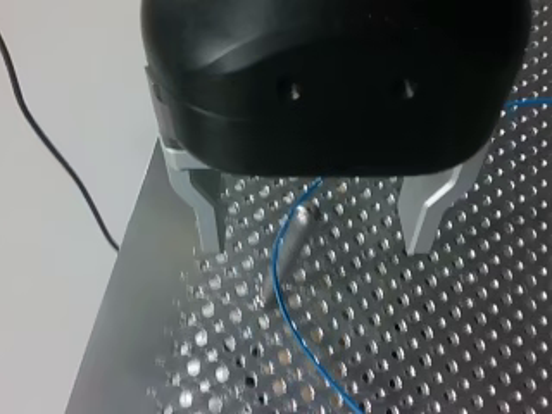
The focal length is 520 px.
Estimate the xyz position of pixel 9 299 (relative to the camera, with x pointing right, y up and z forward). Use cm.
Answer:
(-18.2, -6.3, 35.7)

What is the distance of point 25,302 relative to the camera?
357mm

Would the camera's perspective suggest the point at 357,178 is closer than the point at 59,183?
No

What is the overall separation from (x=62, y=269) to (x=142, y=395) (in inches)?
4.12

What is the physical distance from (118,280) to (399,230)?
217mm

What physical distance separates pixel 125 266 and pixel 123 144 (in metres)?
0.101

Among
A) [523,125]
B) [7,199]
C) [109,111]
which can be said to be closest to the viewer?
[7,199]

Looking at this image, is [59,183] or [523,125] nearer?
[59,183]

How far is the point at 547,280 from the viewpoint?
0.417 metres

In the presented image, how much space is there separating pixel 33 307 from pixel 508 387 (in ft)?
1.117

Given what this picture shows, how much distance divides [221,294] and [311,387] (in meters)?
0.091

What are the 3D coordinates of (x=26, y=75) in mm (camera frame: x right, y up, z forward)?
(-200, 106, 426)

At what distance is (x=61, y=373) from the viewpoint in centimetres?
34.3

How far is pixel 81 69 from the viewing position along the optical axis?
17.11 inches

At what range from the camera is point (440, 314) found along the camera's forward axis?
15.50 inches

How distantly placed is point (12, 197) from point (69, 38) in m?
0.148

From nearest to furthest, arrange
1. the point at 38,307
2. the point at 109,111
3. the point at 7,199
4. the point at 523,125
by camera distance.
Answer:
the point at 38,307, the point at 7,199, the point at 109,111, the point at 523,125

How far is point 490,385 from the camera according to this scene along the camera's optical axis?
1.242 ft

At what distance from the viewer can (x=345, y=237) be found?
40.7 centimetres

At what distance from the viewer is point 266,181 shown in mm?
417

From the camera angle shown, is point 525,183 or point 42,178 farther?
point 525,183

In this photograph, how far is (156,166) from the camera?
16.13 inches

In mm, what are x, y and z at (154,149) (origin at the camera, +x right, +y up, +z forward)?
(-96, 46, 416)
